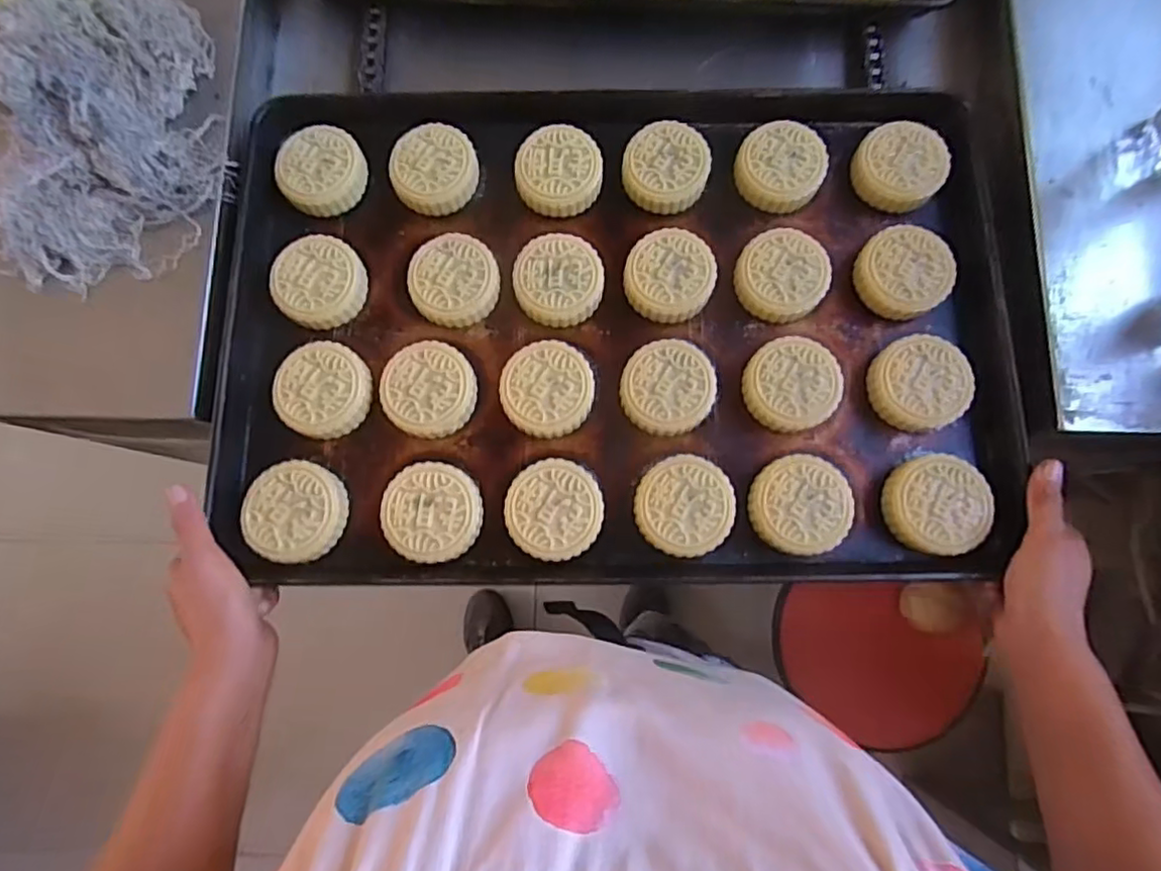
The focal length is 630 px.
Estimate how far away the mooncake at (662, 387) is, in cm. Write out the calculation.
Edges: (619, 387), (717, 387)
Physical size ≈ 7.5 cm
Size in pixels = 717 − 619 = 98 px
Depth = focal length × physical size ÷ size in pixels = 630 × 7.5 ÷ 98 = 48.2 cm
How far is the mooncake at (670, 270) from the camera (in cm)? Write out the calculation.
Edges: (670, 227), (670, 324)
Physical size ≈ 7.8 cm
Size in pixels = 324 − 227 = 97 px
Depth = focal length × physical size ÷ size in pixels = 630 × 7.8 ÷ 97 = 50.7 cm
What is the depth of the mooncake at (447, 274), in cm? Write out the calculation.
Edges: (453, 232), (453, 328)
Physical size ≈ 7.7 cm
Size in pixels = 328 − 232 = 96 px
Depth = focal length × physical size ÷ size in pixels = 630 × 7.7 ÷ 96 = 50.5 cm
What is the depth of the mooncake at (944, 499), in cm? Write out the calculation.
Edges: (880, 504), (995, 504)
Physical size ≈ 8.5 cm
Size in pixels = 995 − 880 = 115 px
Depth = focal length × physical size ÷ size in pixels = 630 × 8.5 ÷ 115 = 46.6 cm
